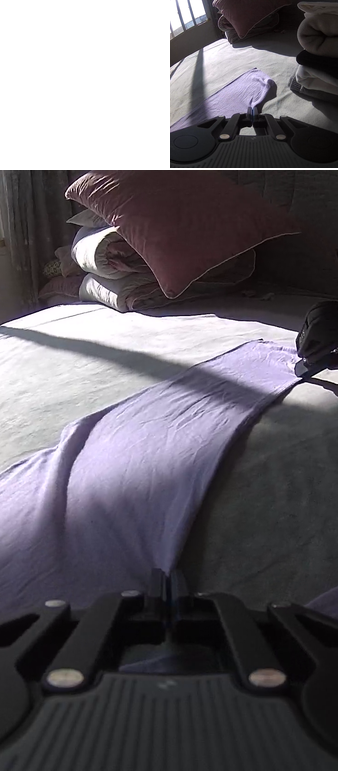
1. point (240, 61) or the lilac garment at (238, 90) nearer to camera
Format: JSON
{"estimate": "lilac garment at (238, 90)"}
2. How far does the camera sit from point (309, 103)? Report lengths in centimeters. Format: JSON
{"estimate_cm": 15.0}
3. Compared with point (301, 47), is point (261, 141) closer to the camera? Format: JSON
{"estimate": true}
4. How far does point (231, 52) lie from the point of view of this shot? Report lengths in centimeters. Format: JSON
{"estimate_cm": 47.0}
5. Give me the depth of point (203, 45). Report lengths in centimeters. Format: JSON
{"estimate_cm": 191.5}
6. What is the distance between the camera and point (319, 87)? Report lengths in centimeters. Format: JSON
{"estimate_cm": 13.9}
